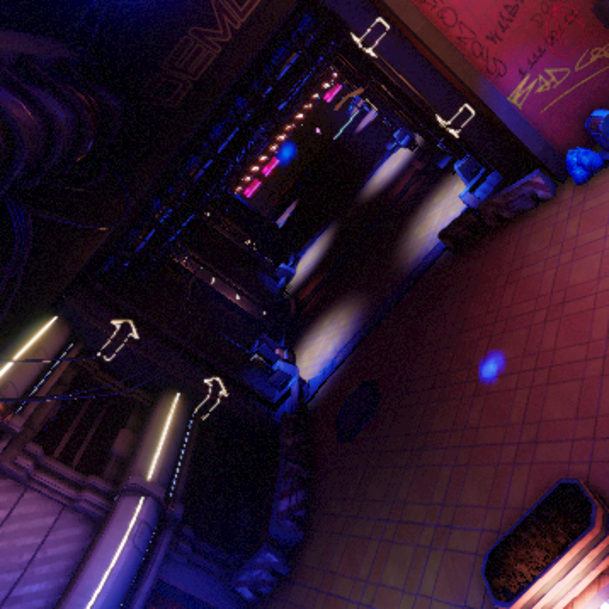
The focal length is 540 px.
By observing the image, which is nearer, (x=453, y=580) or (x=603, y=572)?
(x=603, y=572)

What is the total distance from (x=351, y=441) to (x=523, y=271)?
7238 millimetres

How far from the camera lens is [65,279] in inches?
713

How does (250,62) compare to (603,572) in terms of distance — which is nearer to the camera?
(603,572)

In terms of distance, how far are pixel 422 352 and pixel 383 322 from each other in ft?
12.4

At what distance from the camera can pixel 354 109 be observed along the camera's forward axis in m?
62.2

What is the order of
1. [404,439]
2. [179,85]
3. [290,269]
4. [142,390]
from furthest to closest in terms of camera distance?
[290,269] → [142,390] → [179,85] → [404,439]

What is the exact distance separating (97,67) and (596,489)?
16246mm

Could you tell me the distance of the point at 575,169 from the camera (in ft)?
46.9

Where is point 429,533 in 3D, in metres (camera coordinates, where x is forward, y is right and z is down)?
(11.93, 2.74, 4.80)

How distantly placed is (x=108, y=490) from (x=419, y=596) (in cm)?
878

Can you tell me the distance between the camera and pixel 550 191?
15159 millimetres

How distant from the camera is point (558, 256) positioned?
13.5 meters

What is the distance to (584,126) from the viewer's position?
48.5 ft

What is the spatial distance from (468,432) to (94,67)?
14.1 meters

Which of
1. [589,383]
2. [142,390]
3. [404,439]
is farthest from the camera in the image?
[142,390]

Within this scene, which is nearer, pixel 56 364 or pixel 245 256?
pixel 56 364

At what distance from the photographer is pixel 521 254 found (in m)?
15.0

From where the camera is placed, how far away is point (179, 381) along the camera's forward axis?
65.9 ft

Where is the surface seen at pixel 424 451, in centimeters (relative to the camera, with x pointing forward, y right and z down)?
(1366, 305, 358)

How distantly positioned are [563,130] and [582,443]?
9.55 metres

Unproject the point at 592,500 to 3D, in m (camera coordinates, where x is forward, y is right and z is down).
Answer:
(8.07, 4.37, 2.94)

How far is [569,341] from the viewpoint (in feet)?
37.7
